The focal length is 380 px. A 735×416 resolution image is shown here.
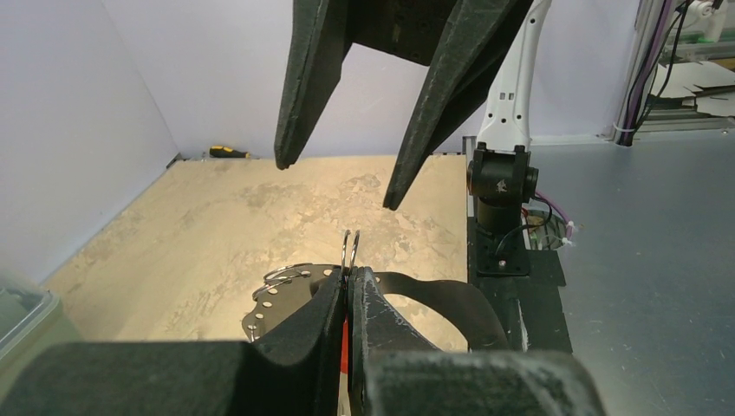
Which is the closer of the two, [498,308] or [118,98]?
[498,308]

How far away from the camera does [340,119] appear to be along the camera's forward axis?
83.5 cm

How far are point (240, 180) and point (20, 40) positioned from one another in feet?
1.387

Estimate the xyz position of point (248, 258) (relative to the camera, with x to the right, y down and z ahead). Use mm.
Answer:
(-205, 81, 617)

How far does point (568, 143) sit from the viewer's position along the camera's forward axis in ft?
2.452

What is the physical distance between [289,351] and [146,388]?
4.3cm

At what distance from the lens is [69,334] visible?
1.514 feet

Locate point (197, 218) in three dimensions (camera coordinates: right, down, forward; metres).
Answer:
(-0.341, 0.018, 0.725)

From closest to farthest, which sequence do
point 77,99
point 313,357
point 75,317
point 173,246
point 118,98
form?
point 313,357 < point 75,317 < point 173,246 < point 77,99 < point 118,98

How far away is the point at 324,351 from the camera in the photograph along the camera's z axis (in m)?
0.076

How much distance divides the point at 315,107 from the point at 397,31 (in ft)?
0.206

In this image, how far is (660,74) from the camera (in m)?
0.687

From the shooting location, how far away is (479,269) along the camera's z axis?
51.8 centimetres

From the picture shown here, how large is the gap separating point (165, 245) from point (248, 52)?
1.399ft

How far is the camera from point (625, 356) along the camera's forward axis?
40.4 centimetres

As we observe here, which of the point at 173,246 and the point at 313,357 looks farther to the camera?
the point at 173,246

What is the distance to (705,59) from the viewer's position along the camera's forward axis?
96.1 cm
